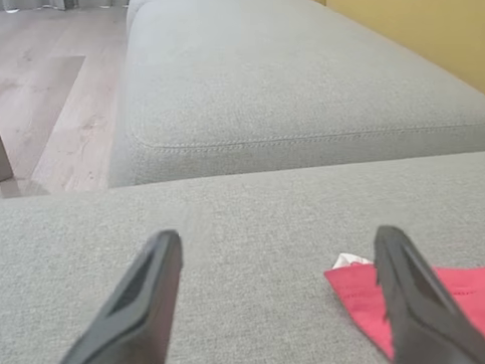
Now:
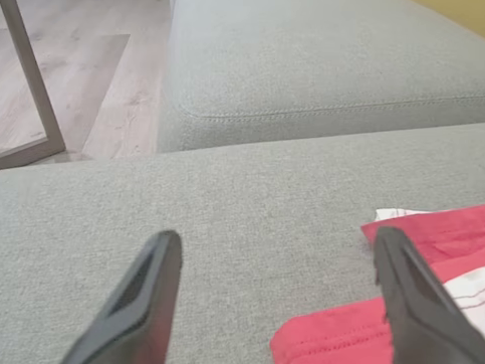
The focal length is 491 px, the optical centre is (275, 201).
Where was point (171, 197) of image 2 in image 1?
[117, 241]
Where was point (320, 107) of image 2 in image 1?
[280, 137]
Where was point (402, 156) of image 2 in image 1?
[364, 193]
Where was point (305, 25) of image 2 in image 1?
[264, 52]
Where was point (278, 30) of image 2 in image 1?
[236, 57]
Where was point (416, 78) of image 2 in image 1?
[375, 108]
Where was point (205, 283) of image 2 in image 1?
hidden
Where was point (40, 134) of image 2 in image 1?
out of view
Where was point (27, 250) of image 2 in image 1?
out of view
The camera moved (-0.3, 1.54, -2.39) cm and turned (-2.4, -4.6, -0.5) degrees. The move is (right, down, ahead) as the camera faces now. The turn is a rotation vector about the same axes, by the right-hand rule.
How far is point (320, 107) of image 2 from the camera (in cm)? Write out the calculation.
Match in image 1: (280, 137)
Lens distortion: small
With the camera's turn undone = (280, 137) rotated by (2.4, 4.6, 0.5) degrees = (320, 116)
Disparity in y = 116 - 107 = 9 px, too small to triangulate
Estimated depth ≈ 62.9 cm
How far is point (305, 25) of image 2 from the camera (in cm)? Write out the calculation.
Match in image 1: (264, 52)
Lens distortion: small
With the camera's turn undone = (264, 52) rotated by (2.4, 4.6, 0.5) degrees = (305, 29)
Disparity in y = 29 - 25 = 4 px, too small to triangulate
Estimated depth ≈ 83.6 cm
